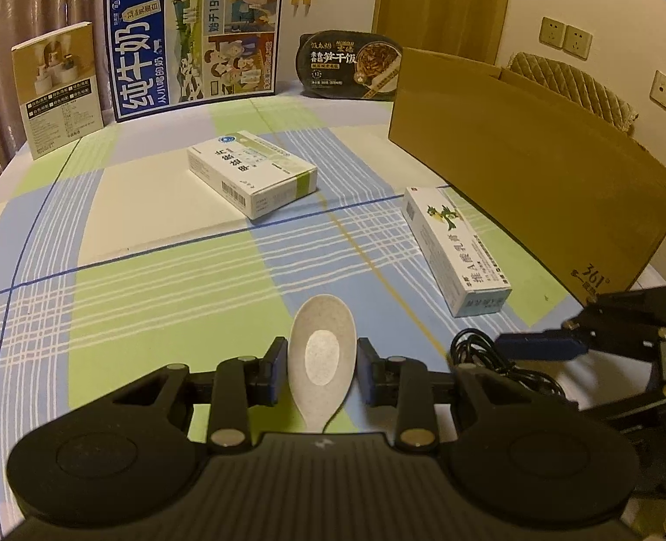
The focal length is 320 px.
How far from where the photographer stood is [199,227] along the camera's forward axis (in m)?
0.241

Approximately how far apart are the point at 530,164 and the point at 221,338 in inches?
10.81

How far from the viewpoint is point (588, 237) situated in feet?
0.661

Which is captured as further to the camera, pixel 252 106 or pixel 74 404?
pixel 252 106

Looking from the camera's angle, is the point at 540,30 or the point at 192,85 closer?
the point at 192,85

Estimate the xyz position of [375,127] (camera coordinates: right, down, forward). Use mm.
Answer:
(62, -204, 431)

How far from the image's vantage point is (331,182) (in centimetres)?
30.7

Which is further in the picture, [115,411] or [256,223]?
[256,223]

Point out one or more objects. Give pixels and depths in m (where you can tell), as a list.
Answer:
- small beige box (58,88)
- pale speckled spoon (323,359): 0.162 m
- white-green medicine box (252,175): 0.255 m
- black instant-meal tub (351,64): 0.485 m
- long ointment box (456,249): 0.213 m
- large cardboard box (534,173): 0.232 m

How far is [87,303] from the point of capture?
175 mm

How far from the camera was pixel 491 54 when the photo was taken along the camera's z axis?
0.778 m

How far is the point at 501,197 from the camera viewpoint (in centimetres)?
27.6

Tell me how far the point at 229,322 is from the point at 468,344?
0.138m

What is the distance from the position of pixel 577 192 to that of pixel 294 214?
9.34 inches

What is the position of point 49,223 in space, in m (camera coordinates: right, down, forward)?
(-0.274, -0.045, 0.221)

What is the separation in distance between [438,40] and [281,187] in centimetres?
75.8

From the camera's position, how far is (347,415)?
150 mm

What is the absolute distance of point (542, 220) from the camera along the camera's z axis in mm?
240
